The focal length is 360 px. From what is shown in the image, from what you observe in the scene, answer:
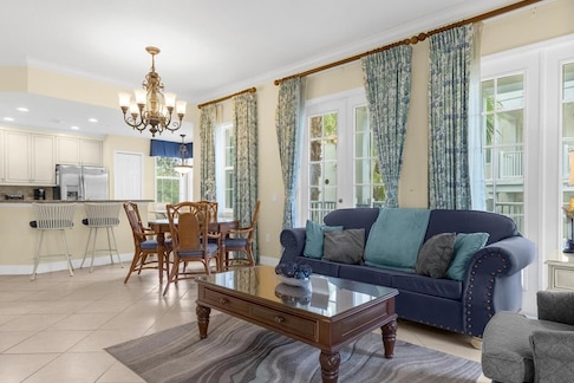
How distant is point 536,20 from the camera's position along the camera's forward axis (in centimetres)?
317

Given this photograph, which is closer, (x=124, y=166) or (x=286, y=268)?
(x=286, y=268)

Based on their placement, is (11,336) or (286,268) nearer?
(286,268)

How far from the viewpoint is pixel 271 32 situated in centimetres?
427

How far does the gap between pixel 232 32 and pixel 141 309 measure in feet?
10.4

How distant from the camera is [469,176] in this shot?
338 centimetres

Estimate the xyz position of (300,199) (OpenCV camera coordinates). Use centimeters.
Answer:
(21, 12, 532)

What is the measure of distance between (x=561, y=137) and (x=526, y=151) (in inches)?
11.1

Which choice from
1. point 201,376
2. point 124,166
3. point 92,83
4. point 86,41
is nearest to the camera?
point 201,376

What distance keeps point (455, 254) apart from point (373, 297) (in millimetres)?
985

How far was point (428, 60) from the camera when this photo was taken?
3.81 metres

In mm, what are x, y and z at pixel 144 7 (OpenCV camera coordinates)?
(-1406, -1821, 3731)

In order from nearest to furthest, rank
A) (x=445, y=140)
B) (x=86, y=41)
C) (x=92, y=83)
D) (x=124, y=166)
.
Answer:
(x=445, y=140), (x=86, y=41), (x=92, y=83), (x=124, y=166)

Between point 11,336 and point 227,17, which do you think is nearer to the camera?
point 11,336

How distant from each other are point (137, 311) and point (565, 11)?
15.3ft

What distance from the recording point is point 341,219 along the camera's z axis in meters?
4.10

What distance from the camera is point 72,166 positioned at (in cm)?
830

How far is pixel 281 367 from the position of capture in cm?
226

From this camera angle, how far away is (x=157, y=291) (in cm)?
421

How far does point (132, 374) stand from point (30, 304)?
2.26 metres

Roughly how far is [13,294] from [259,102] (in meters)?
4.04

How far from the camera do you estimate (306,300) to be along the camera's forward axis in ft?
7.07

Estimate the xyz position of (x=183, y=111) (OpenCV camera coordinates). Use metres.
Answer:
(-1.31, -1.01, 4.70)
